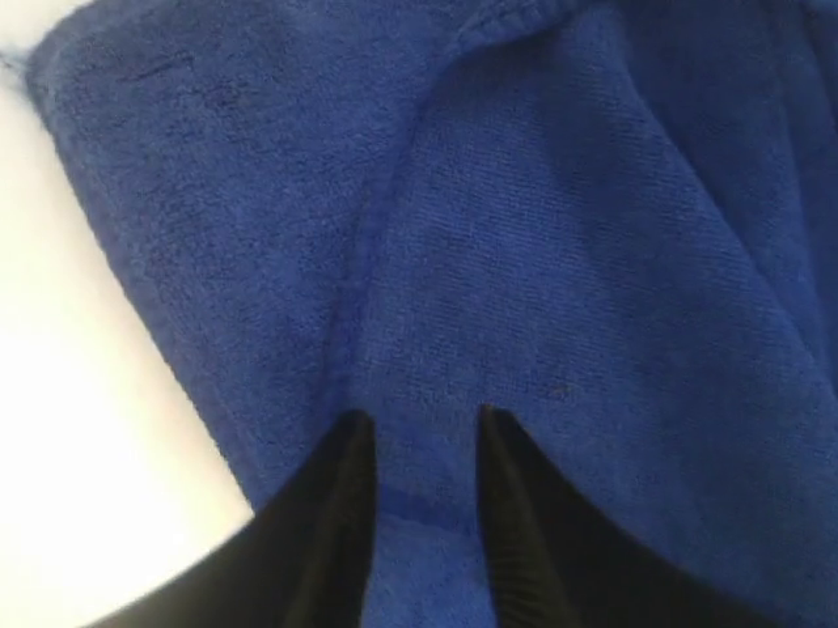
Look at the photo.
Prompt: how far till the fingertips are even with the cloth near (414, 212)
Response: Approximately 0.042 m.

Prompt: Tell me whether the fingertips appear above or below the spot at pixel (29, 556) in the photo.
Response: Above.

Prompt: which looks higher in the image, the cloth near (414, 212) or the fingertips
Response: The cloth near (414, 212).

